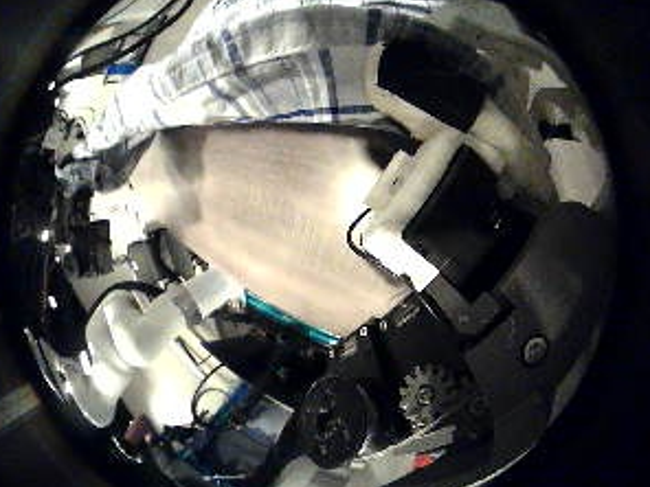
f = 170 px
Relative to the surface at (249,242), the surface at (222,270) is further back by 50 millimetres.
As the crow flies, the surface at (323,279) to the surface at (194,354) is 4754 millimetres.
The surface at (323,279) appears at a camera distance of 177 millimetres.
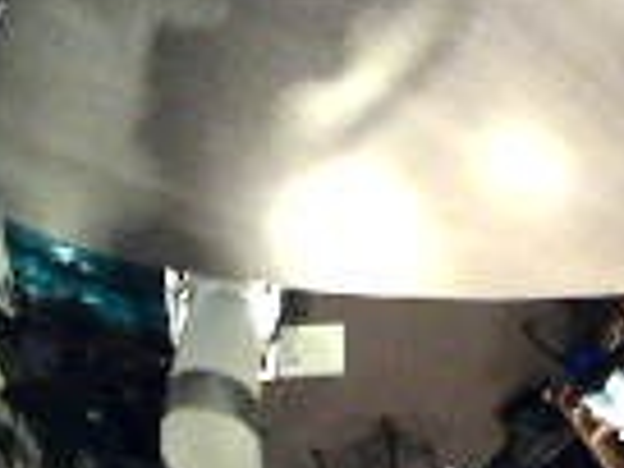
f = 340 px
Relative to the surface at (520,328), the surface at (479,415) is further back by 381 millimetres.
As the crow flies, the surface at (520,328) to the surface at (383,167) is 1590 millimetres.
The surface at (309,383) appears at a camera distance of 1612 millimetres.
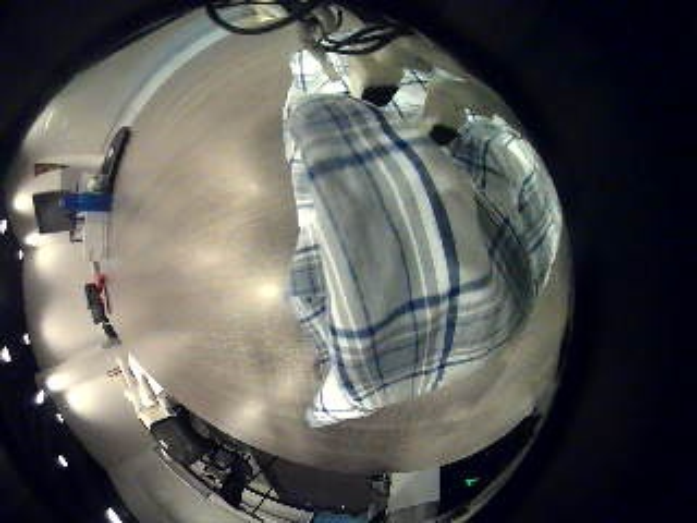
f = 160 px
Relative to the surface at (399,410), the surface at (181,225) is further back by 68 millimetres.
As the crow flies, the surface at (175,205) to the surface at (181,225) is 34 millimetres.
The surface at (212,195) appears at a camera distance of 130 millimetres.
